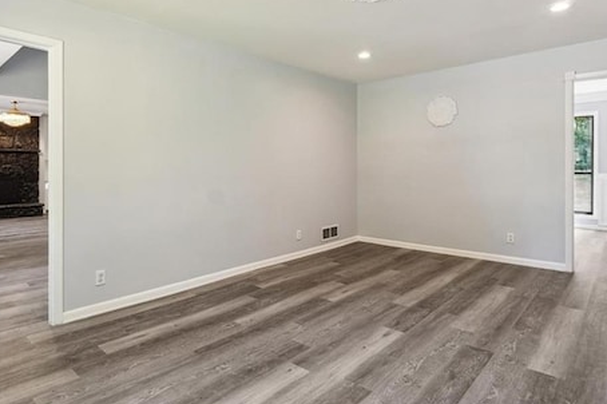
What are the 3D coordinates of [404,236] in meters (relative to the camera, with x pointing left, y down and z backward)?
(-1.51, 0.48, -5.36)

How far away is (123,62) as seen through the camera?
3.06 m

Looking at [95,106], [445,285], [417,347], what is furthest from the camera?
[445,285]

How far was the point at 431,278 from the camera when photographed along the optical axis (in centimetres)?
387

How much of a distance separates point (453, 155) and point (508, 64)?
1.28m

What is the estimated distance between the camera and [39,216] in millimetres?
9628

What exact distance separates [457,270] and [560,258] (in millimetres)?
1161

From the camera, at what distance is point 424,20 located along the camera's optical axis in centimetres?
305

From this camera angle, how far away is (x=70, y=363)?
7.61ft

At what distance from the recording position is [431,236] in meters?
5.07

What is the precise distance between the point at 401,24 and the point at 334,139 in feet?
7.58

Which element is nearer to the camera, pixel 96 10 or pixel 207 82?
pixel 96 10

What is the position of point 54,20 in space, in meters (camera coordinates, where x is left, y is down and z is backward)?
(1.92, -1.40, -2.66)

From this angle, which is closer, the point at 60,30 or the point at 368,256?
the point at 60,30

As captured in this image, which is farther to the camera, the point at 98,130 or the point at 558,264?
the point at 558,264

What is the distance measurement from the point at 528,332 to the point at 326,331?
1450mm

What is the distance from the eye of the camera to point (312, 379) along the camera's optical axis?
2.12 metres

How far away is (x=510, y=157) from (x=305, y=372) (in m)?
3.65

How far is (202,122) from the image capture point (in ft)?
12.0

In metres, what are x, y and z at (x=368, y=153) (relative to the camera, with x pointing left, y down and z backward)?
(-1.03, -0.80, -5.62)

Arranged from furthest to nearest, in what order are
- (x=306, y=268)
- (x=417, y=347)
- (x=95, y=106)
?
(x=306, y=268), (x=95, y=106), (x=417, y=347)

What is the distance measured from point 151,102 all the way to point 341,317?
2536mm

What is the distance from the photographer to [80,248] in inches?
116
